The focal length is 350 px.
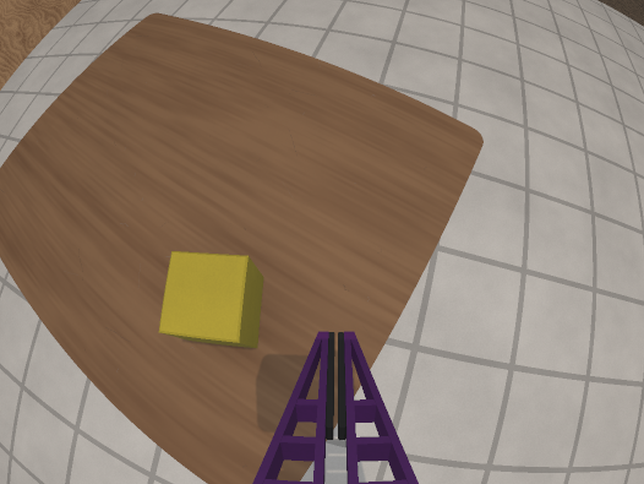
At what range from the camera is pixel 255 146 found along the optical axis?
21.4cm

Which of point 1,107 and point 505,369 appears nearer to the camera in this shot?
point 505,369

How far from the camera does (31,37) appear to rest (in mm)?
346

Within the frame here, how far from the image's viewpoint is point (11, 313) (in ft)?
0.58

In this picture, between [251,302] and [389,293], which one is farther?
[389,293]

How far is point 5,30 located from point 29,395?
511 millimetres

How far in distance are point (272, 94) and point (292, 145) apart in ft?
0.16

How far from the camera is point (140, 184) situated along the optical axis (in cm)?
20.7

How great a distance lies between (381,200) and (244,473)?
0.17 metres

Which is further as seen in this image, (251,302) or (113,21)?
(113,21)

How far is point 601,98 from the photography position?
0.23 m

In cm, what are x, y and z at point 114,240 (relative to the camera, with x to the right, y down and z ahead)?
(-13.1, 0.0, 19.4)

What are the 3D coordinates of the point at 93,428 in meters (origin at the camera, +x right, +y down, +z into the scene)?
(-0.134, 0.108, 0.153)

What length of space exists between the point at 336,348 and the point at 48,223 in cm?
21.9

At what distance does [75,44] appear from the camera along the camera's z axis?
0.925 feet

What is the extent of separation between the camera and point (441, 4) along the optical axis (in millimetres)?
275

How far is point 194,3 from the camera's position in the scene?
11.32 inches

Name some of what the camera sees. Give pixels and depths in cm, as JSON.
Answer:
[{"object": "cube", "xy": [212, 299], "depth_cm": 14.2}]
